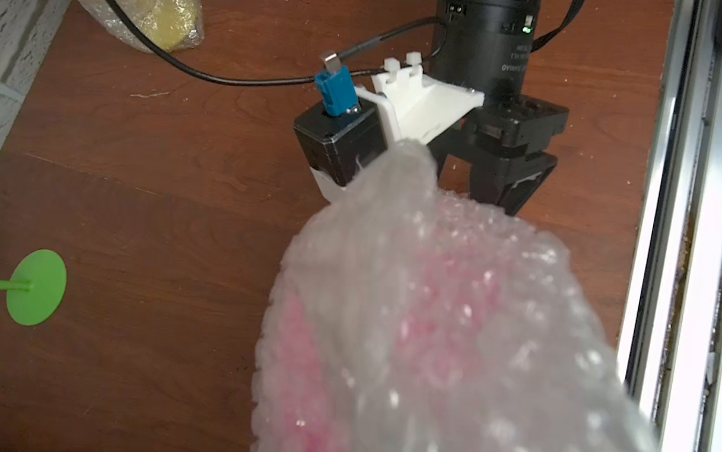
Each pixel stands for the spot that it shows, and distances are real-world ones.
the point at x=693, y=280 to the point at x=43, y=278 straight line ... 61.9 centimeters
the point at x=549, y=206 depth (from camera) ... 32.3 centimeters
deeper object, the point at x=390, y=113 vs the point at x=10, y=337 ... the point at x=10, y=337
the point at x=43, y=278 camera depth ... 47.1 centimeters
the point at x=141, y=375 depth value ... 41.4 centimeters
